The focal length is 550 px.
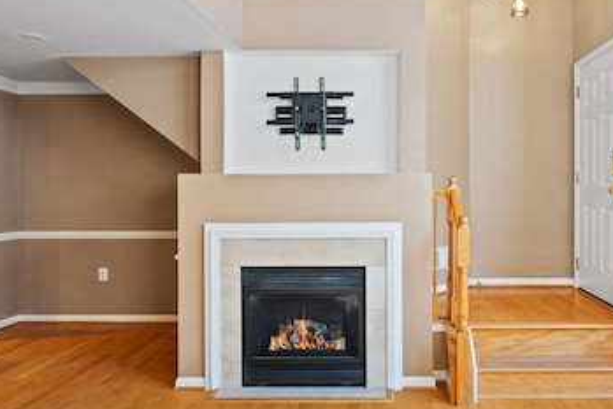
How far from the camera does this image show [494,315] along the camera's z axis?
385 cm

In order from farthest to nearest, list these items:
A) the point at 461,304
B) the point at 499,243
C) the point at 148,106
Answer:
the point at 499,243 → the point at 148,106 → the point at 461,304

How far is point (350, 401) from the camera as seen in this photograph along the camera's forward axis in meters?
3.47

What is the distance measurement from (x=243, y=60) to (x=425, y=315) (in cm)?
213

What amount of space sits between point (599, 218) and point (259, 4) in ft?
9.92

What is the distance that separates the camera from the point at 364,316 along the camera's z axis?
3.68 m

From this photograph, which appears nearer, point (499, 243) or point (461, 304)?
point (461, 304)

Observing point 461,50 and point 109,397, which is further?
point 461,50

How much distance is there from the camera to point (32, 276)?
5.85 meters

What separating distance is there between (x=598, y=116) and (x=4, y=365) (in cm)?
491

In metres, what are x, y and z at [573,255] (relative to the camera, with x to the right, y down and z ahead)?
(2.37, 0.45, 4.65)

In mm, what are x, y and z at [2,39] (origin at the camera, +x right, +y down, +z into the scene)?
(-1938, -1078, 3868)

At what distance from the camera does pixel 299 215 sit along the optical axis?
3744 millimetres

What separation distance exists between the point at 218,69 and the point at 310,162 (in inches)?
34.8

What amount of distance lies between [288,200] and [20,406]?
203 cm

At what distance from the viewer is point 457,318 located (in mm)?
3435

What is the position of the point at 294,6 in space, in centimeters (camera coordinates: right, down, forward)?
(-7, -135, 375)

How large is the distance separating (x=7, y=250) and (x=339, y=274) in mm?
3626

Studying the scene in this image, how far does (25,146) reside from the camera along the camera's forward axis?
19.0 ft

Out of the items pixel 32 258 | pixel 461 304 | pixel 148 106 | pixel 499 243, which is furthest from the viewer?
pixel 32 258

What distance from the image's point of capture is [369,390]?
3589mm

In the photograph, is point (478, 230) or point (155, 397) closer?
point (155, 397)

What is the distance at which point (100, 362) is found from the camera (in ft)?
14.7
